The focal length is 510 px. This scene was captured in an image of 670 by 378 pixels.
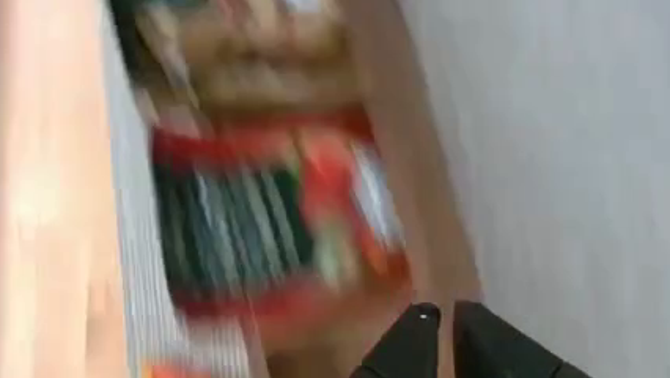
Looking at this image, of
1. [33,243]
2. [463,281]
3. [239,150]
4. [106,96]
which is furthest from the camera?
[33,243]

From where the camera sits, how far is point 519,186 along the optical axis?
0.189 metres

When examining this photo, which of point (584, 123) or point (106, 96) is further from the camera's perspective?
point (106, 96)

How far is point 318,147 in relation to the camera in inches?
6.82

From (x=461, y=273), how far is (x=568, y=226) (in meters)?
0.043

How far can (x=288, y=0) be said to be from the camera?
0.570 feet

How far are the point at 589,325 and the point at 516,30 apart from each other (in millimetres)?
114

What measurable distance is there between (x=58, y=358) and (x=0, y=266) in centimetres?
7.9

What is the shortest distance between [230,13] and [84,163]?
18.7 cm

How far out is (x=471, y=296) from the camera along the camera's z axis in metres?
0.190

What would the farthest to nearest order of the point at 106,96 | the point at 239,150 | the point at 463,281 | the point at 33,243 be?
the point at 33,243 → the point at 106,96 → the point at 463,281 → the point at 239,150

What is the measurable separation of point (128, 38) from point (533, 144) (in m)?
0.143

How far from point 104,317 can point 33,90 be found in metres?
0.151

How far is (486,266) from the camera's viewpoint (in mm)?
193

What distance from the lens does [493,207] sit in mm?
194

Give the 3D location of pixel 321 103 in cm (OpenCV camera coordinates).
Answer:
(-0.4, -2.8, 17.5)

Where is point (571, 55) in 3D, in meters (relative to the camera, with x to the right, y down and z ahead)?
(0.087, -0.049, 0.182)

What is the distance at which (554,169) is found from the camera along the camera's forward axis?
7.19 inches

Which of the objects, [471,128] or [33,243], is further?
[33,243]

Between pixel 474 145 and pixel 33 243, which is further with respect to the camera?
pixel 33 243

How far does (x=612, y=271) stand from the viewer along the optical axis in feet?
0.558

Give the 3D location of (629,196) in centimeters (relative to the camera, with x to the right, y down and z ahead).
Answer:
(10.4, 0.2, 16.9)

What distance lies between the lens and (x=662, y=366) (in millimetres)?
160
